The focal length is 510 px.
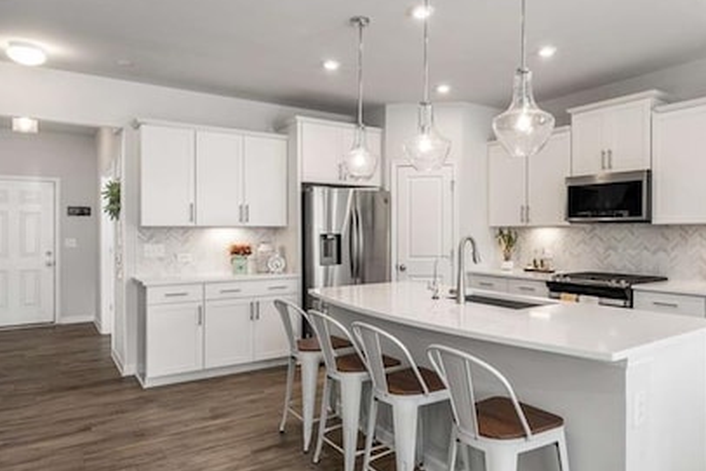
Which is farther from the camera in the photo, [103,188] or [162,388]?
[103,188]

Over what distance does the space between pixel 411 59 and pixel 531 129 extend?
204 cm

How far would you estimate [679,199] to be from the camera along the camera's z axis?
12.8ft

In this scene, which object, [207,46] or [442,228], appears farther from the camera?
[442,228]

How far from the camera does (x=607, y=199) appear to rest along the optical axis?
4337 millimetres

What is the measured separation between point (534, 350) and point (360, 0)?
2310 mm

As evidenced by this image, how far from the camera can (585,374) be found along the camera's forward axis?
2000 mm

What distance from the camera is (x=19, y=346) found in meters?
6.34

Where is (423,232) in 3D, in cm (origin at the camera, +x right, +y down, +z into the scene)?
(79, -4, 558)

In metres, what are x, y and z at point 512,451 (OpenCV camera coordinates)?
(0.60, 0.80, 1.86)

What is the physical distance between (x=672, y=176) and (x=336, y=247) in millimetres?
3155

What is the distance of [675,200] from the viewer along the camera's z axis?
3912 mm

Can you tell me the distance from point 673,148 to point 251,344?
4.16 m

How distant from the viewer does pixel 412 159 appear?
128 inches

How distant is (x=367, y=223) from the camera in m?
5.47

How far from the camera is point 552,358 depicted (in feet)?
6.99

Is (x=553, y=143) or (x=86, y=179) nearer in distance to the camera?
(x=553, y=143)

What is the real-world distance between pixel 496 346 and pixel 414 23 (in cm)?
227

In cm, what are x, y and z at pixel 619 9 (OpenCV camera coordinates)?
(171, -145, 312)

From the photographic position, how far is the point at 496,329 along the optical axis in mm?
2145

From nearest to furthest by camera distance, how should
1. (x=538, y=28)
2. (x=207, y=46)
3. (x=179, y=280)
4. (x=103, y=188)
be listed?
(x=538, y=28) → (x=207, y=46) → (x=179, y=280) → (x=103, y=188)

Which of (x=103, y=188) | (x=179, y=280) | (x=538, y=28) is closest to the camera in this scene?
(x=538, y=28)

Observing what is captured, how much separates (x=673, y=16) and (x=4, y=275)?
824 centimetres
